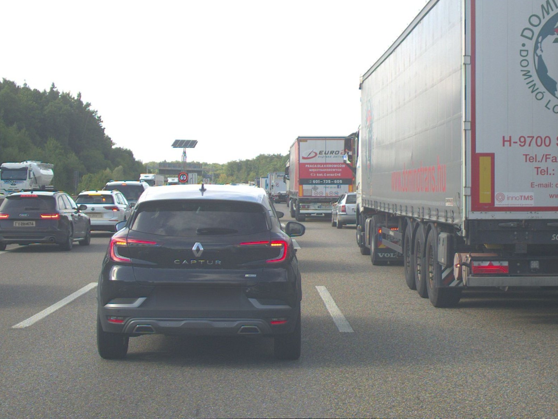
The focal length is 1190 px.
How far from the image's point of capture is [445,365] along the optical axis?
34.3 feet

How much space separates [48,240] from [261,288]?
18.7 m

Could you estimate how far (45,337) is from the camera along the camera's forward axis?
40.1 ft

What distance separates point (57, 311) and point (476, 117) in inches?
225

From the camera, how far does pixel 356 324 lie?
13.6 meters

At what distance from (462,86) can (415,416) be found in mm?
5709

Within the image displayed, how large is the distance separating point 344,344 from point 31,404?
410 cm

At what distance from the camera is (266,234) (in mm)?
10129

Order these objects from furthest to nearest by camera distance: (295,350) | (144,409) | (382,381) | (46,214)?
1. (46,214)
2. (295,350)
3. (382,381)
4. (144,409)

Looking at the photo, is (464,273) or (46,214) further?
(46,214)

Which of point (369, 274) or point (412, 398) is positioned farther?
point (369, 274)

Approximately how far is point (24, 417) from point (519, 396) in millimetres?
3673

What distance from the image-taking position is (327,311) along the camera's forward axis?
1491 centimetres

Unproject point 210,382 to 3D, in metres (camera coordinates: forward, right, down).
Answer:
(9.43, -0.54, 1.35)

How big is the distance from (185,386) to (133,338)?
0.80 metres

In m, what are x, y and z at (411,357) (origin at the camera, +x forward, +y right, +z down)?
(10.99, 1.21, 1.35)

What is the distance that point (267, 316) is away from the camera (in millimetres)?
9912

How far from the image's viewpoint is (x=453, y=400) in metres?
8.76

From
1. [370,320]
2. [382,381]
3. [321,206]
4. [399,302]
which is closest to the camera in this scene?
[382,381]

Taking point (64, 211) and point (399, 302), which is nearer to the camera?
point (399, 302)

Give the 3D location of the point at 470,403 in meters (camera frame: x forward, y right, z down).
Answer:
(8.65, 1.39, 1.40)

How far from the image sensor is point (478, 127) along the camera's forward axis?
12469 millimetres

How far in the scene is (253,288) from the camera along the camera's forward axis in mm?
9916
